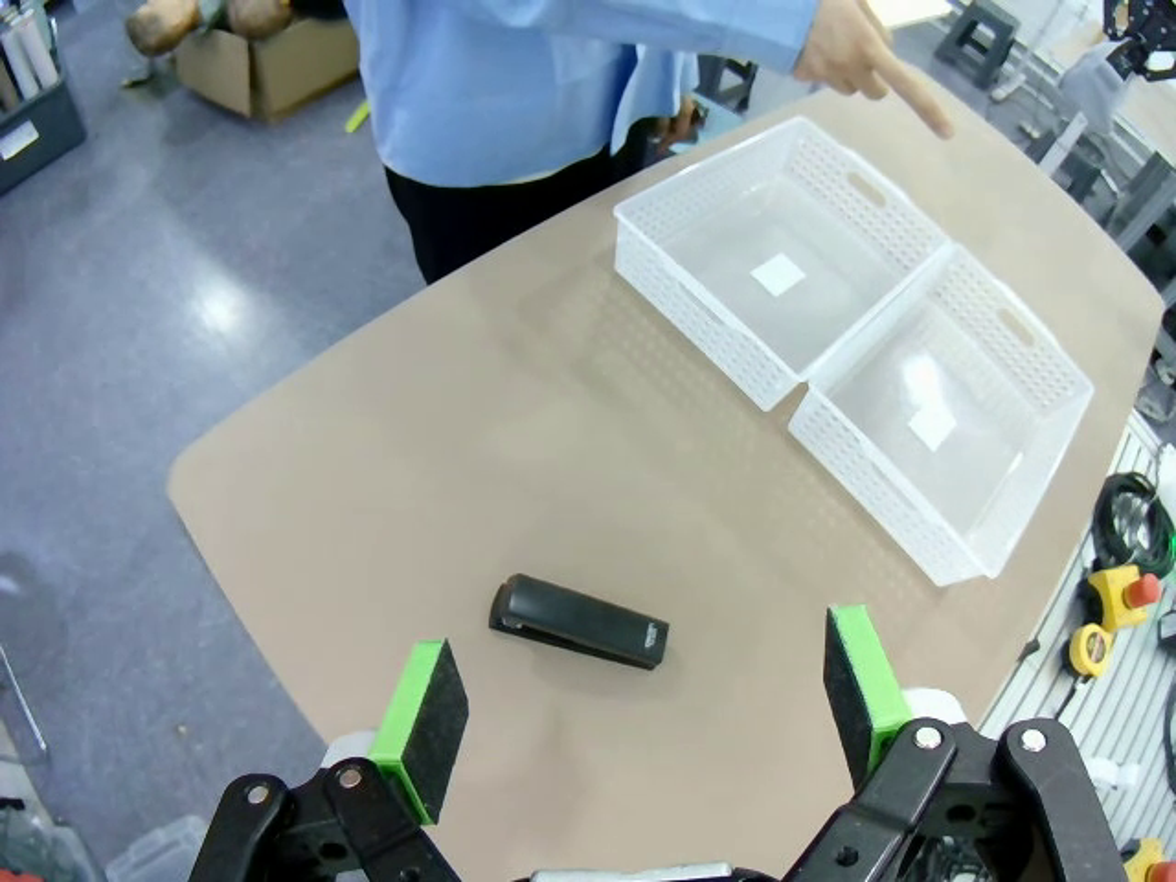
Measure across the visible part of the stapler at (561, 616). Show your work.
True size ≈ 11.5 cm
Endpoints: (495, 598), (663, 644)
Size in the image = √((663 - 495)² + (644 - 598)²) = 174 px
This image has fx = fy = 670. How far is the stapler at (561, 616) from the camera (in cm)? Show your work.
Depth = focal length × true size / size in the image = 670 × 11.5 / 174 = 44.3 cm
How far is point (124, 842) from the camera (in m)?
0.971
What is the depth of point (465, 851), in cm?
38.3
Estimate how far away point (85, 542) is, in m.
1.246
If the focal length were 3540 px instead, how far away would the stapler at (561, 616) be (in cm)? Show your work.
Depth = focal length × true size / size in the image = 3540 × 11.5 / 174 = 234.0 cm
